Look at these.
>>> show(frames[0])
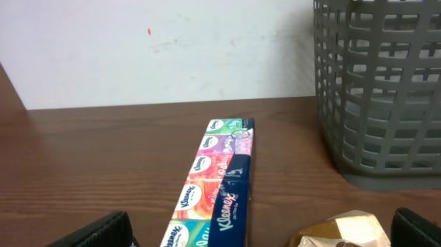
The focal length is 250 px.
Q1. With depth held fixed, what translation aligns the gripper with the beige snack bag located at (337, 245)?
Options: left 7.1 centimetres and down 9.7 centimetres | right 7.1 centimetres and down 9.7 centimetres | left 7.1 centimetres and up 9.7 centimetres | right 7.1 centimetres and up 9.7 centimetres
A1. right 7.1 centimetres and down 9.7 centimetres

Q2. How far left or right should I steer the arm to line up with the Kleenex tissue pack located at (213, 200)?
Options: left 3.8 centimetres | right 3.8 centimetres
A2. left 3.8 centimetres

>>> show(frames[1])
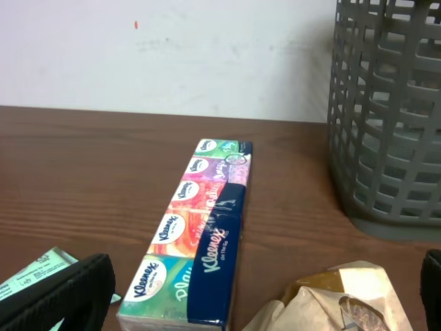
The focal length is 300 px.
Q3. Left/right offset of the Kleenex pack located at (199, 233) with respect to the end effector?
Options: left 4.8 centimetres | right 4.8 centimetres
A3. left 4.8 centimetres

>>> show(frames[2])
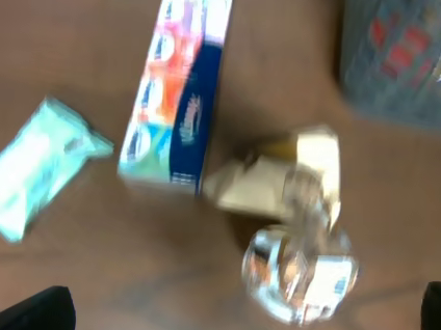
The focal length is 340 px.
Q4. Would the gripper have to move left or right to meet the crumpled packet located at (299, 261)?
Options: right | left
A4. right

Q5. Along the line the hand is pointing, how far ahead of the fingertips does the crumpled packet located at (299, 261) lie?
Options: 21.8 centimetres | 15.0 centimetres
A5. 15.0 centimetres

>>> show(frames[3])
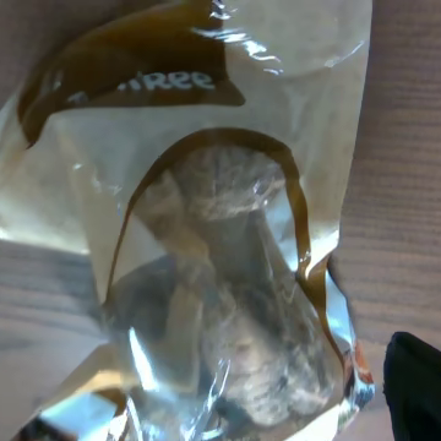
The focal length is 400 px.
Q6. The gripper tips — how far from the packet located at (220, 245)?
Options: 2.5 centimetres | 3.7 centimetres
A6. 3.7 centimetres

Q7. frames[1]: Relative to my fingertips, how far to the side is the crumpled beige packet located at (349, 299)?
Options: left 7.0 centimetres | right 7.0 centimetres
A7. right 7.0 centimetres

